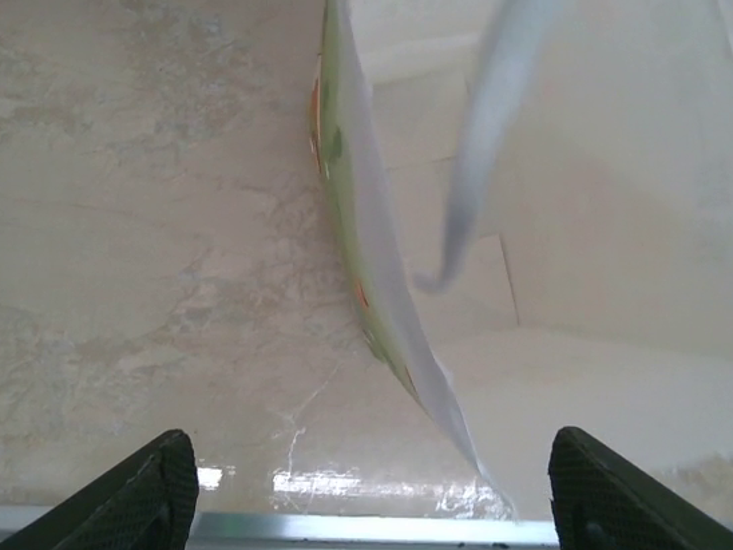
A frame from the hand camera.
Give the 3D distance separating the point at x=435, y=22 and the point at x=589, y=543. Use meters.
0.385 m
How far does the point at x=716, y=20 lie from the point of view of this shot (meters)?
0.414 m
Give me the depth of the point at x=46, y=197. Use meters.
0.366 m
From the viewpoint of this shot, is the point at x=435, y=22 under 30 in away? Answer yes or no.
yes
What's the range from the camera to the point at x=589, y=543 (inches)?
3.4 in
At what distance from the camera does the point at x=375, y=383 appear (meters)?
0.389 m
